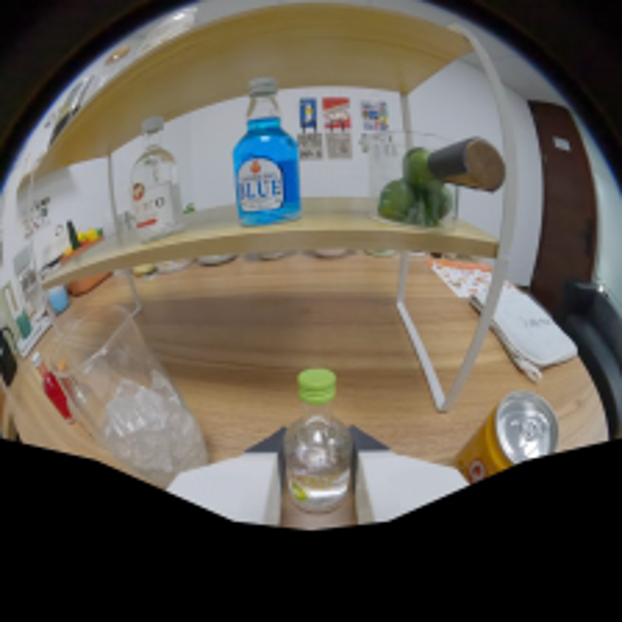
How far back from the lens is the light-brown wooden tabletop at x=279, y=340? 30.0 cm
quick q: pixel x=431, y=373 farther from cam than pixel x=209, y=434? True or false? true
Which is further into the scene, pixel x=167, y=431 or pixel x=187, y=362? pixel x=187, y=362
Say whether pixel x=462, y=237 sits closer to the lens than pixel x=212, y=379 does. True or false? true
Give the 3D distance separating the light-brown wooden tabletop at x=279, y=340 and pixel x=354, y=265. 28.5 cm
Tell me the distance from the viewpoint to pixel x=354, y=265. 51.2 cm
From pixel x=167, y=431, how far is pixel x=431, y=373? 23.9 cm
